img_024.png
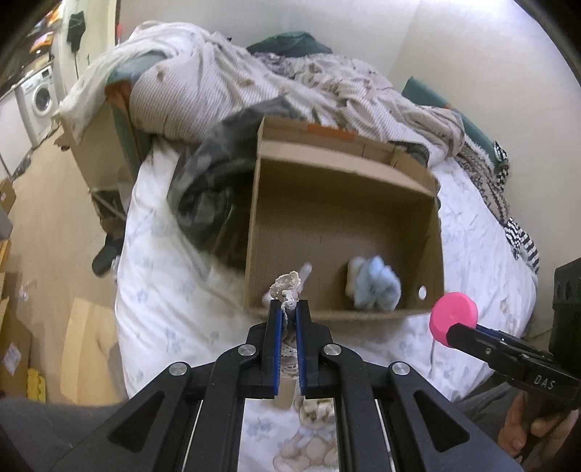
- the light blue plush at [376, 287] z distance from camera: 27.2 cm
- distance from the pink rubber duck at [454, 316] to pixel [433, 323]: 2.0 cm
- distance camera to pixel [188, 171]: 29.9 cm
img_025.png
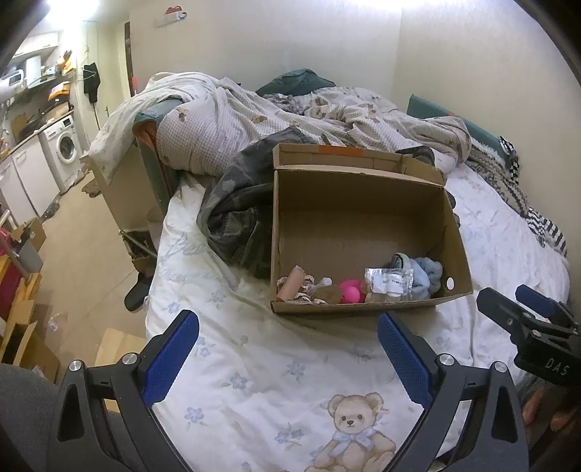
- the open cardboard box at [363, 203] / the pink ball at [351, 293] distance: 15.9 cm
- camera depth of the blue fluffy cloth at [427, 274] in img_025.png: 30.5 cm
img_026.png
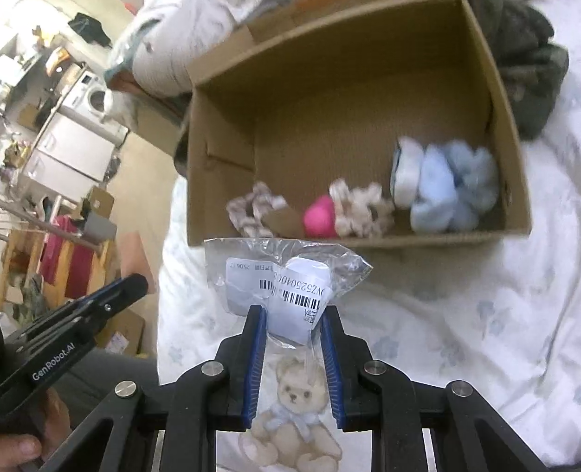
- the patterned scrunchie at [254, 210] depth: 29.7 cm
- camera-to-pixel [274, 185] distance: 33.4 cm
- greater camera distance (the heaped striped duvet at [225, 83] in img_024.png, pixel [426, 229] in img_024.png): The heaped striped duvet at [225, 83] in img_024.png
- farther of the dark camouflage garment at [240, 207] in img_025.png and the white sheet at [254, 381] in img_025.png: The dark camouflage garment
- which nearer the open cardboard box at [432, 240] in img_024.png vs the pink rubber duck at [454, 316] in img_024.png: The pink rubber duck
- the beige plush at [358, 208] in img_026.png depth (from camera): 23.8 cm
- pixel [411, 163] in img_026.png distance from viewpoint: 20.9 cm
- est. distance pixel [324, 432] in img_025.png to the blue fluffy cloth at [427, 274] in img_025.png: 27.3 cm
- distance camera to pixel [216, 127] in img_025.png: 47.1 cm
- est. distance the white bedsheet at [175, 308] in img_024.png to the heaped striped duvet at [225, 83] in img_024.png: 51.8 cm
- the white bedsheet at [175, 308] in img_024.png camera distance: 27.0 cm
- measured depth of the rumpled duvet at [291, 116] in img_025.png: 68.4 cm
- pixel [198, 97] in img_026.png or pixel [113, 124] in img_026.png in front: Pixel [198, 97] in img_026.png
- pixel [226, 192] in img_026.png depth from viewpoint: 31.3 cm
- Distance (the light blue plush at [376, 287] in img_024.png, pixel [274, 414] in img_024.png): 21.2 cm
